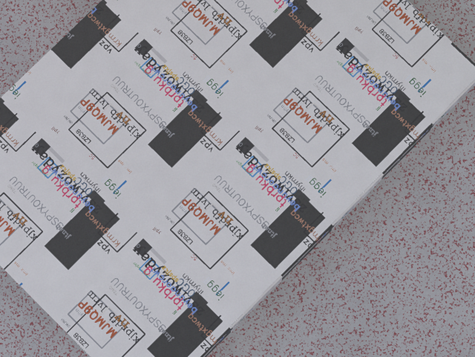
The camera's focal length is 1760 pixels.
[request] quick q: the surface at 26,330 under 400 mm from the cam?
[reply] no
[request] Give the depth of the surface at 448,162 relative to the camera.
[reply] roughly 849 mm
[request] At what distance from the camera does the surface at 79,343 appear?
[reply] roughly 817 mm
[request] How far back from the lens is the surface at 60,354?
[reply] roughly 832 mm
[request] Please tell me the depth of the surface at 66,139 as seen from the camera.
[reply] roughly 835 mm
